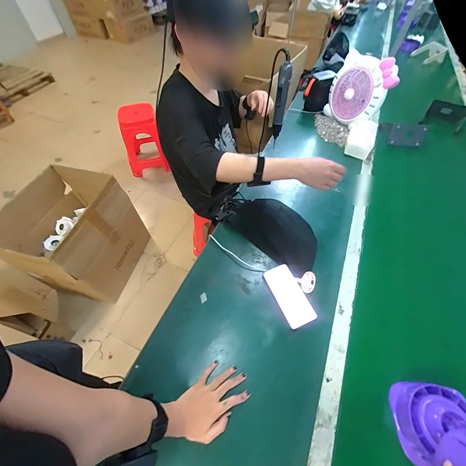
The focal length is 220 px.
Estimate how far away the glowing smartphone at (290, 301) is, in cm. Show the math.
Opposite edges: (274, 267), (305, 324)
Actual size across the line of sight ≈ 16.8 cm
Size in the image = √((305 - 274)² + (324 - 267)²) = 65 px
Distance = focal length × actual size / size in the image = 220 × 16.8 / 65 = 56.9 cm
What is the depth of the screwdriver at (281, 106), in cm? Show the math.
Opposite edges: (286, 58), (275, 140)
Actual size across the line of sight ≈ 25.0 cm
Size in the image = √((286 - 275)² + (140 - 58)²) = 83 px
Distance = focal length × actual size / size in the image = 220 × 25.0 / 83 = 66.3 cm
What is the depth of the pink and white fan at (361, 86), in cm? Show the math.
Opposite edges: (386, 57), (348, 125)
Actual size across the line of sight ≈ 33.1 cm
Size in the image = √((386 - 348)² + (125 - 57)²) = 78 px
Distance = focal length × actual size / size in the image = 220 × 33.1 / 78 = 93.4 cm
